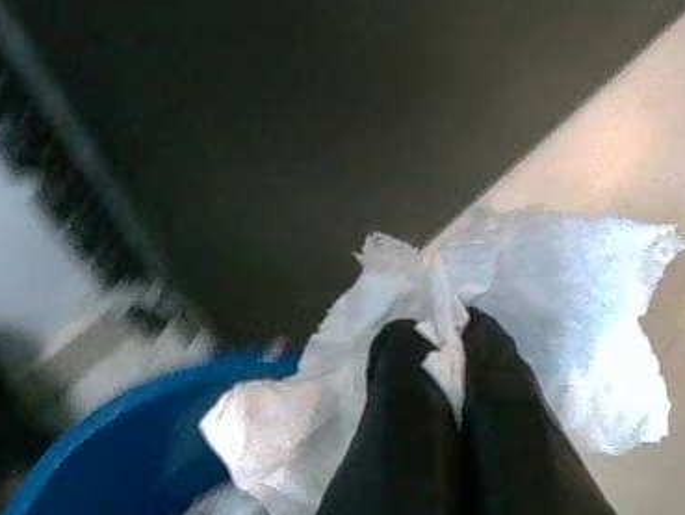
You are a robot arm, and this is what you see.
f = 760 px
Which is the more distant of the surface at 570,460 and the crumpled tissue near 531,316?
Of the surface at 570,460 and the crumpled tissue near 531,316, the one with the larger depth is the crumpled tissue near 531,316.

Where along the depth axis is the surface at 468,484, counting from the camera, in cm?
Looking through the camera, the surface at 468,484 is about 7.1 cm away.

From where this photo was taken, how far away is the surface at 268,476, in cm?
The estimated depth of the surface at 268,476 from the camera is 11.1 cm.

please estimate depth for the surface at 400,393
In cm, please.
Along the camera's viewing axis, the surface at 400,393 is 8.0 cm out.

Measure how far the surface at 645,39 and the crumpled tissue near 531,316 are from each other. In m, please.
Measured in 3D, the distance from the surface at 645,39 to the crumpled tissue near 531,316 is 0.855 m.

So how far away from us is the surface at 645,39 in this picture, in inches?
Relative to the camera, the surface at 645,39 sits at a depth of 33.7 in.

